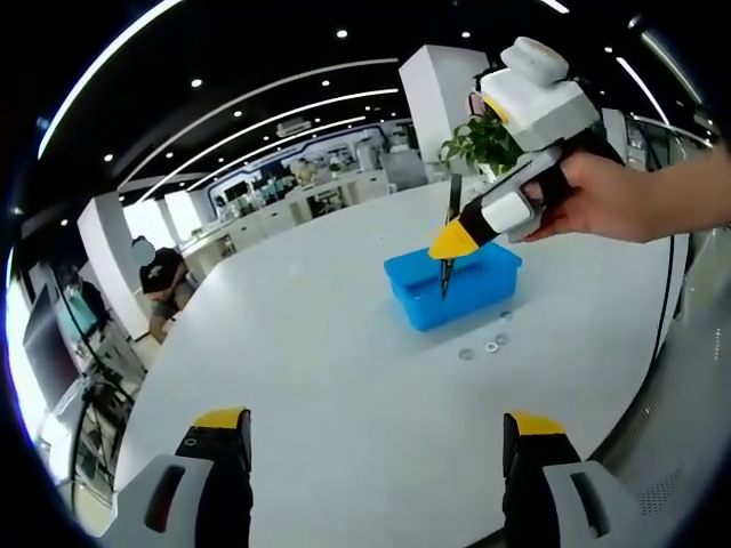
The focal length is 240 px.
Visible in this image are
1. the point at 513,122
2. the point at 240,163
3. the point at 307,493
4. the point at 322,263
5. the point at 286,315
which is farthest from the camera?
the point at 240,163

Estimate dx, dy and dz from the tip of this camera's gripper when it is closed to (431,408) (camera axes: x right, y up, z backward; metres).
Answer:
(0.047, -0.050, -0.095)

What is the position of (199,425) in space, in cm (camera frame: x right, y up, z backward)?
(-7.5, -5.4, -6.8)

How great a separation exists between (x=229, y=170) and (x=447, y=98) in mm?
4739

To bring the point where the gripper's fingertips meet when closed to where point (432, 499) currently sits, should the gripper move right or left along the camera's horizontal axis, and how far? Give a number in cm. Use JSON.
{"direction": "right", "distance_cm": 3.9}

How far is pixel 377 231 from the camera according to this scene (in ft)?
2.169

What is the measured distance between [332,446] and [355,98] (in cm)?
534.6

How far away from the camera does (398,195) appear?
3.326 feet

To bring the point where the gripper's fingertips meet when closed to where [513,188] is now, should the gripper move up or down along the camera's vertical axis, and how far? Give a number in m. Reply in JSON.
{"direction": "up", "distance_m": 0.125}

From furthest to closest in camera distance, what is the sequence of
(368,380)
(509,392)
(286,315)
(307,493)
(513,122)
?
(286,315) > (368,380) > (509,392) > (307,493) > (513,122)

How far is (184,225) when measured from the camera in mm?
3770

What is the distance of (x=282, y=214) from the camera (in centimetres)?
236.0

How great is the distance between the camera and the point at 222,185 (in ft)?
13.855

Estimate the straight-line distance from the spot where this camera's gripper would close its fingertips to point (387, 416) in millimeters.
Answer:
116

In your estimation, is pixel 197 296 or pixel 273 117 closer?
pixel 197 296

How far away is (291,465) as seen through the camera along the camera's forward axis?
0.605 ft

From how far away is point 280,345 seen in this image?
13.73 inches

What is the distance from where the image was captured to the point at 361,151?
9.164 ft

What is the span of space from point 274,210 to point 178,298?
54.23 inches

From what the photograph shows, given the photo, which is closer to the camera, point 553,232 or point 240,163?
point 553,232

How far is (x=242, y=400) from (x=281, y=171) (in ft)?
17.526

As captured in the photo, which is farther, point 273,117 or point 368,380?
point 273,117

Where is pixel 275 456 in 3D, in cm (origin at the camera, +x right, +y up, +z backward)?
(-10.8, -16.8, -19.4)

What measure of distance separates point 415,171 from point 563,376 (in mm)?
2675

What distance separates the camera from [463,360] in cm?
24.8

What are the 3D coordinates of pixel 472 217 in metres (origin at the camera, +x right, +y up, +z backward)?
(0.068, 0.056, -0.160)

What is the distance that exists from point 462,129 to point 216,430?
3.174 ft
